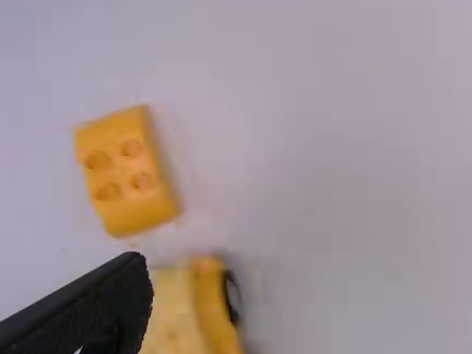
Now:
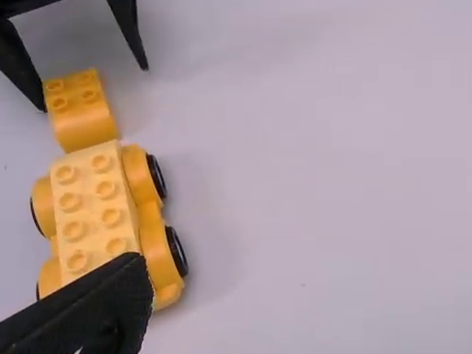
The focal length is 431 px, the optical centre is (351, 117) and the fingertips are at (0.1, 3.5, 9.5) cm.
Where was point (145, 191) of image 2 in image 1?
[221, 329]
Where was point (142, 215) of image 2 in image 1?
out of view
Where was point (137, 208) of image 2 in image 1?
[213, 353]
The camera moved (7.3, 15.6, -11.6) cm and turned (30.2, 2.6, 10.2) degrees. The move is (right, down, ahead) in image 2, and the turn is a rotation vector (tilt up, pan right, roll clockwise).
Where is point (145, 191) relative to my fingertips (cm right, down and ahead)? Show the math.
In image 1: (221, 329)
Lens distortion: small
With the camera's turn undone = (221, 329) rotated by (-30.2, -2.6, -10.2) degrees = (202, 822)
Parallax in y = 822 - 191 = 631 px
Pixels from centre = 822 - 117 = 705 px
Depth = (focal length * move down - pixels from centre * move ahead) / parallax = (431 * 15.6 - 705 * (-11.6)) / 631 = (6723.6 - (-8178)) / 631 = 14901.6 / 631 = 23.6 cm
Right of the camera = (x - centre x) * depth / focal length = (145 - 351) * 23.6 / 431 = -11.3 cm
Down from the camera = (y - centre y) * depth / focal length = (191 - 117) * 23.6 / 431 = 4.1 cm
Offset = (right, down, depth) - fingertips = (-11.3, 4.1, 23.6) - (0.1, 3.5, 9.5) = (-11.4, 0.6, 14.1) cm
Between the fingers? no
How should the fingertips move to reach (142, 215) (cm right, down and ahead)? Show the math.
In image 1: out of view, so can't triangulate
Estimated depth ~ 22.0 cm
Right of the camera ~ -10.8 cm
Down from the camera ~ 5.1 cm
Offset = (right, down, depth) - fingertips = (-10.8, 5.1, 22.0) - (0.1, 3.5, 9.5) = (-10.9, 1.6, 12.5) cm
Between the fingers? no
